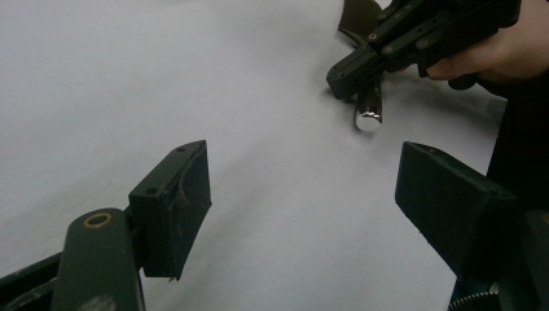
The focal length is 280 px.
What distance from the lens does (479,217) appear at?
69 millimetres

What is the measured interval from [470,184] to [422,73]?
177mm

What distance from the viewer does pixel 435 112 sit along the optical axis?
0.275m

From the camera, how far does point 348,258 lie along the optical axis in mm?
166

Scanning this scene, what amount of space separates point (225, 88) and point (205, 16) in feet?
0.252

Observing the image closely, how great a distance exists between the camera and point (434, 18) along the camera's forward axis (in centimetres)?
19.5

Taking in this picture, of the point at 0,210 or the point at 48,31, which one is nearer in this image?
the point at 0,210

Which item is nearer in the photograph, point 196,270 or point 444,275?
point 196,270

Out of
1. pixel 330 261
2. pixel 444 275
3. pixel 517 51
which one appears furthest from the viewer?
pixel 517 51

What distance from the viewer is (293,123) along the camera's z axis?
0.203 m

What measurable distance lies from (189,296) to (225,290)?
17 millimetres

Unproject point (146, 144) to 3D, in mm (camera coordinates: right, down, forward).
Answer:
(-72, -6, 158)

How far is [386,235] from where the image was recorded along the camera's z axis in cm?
18.4

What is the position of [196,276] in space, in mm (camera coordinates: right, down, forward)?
(-37, 58, 133)

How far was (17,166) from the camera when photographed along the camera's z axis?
13.0 centimetres

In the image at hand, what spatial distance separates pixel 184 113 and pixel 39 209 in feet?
0.286

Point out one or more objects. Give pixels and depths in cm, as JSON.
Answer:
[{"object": "chrome cap", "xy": [368, 119], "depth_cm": 20.9}]

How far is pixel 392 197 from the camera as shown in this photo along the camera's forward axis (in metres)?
0.202
